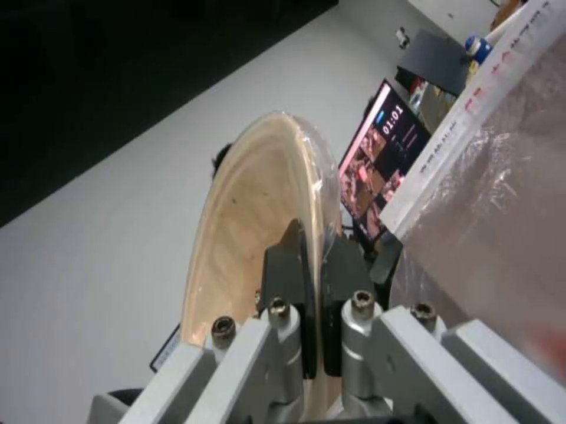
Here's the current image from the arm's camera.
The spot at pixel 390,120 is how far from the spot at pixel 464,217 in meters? A string stretched from the spot at pixel 464,217 to the spot at pixel 390,120 would measure 1.02 meters.
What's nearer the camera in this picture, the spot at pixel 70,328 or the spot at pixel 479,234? For the spot at pixel 70,328 versus the spot at pixel 479,234, closer to the camera is the spot at pixel 479,234.
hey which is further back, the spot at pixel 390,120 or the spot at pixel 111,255 Of the pair the spot at pixel 390,120 and the spot at pixel 111,255, the one farther out is the spot at pixel 111,255.
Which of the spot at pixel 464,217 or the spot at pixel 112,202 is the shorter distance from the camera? From the camera's viewpoint, the closer of the spot at pixel 464,217 and the spot at pixel 112,202 is the spot at pixel 464,217.
